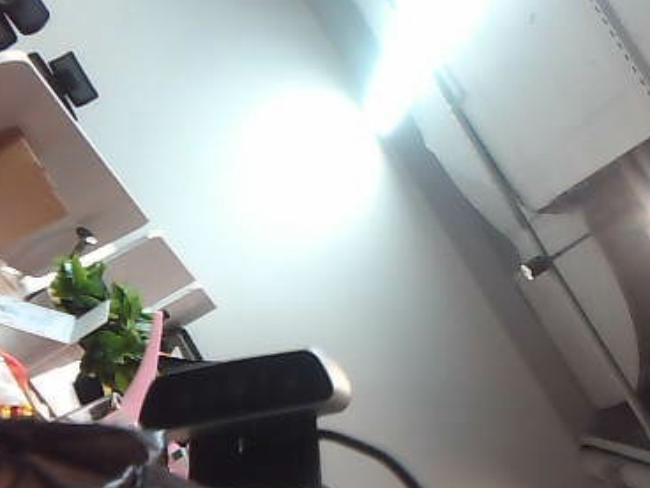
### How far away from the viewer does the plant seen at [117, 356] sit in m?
1.54 m

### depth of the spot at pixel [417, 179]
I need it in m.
5.17 m

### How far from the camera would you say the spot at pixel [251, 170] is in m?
4.96 m

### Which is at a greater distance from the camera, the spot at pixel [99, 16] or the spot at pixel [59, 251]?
The spot at pixel [99, 16]

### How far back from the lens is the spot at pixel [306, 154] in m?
5.05 m

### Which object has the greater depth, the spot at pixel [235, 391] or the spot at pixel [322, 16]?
The spot at pixel [322, 16]

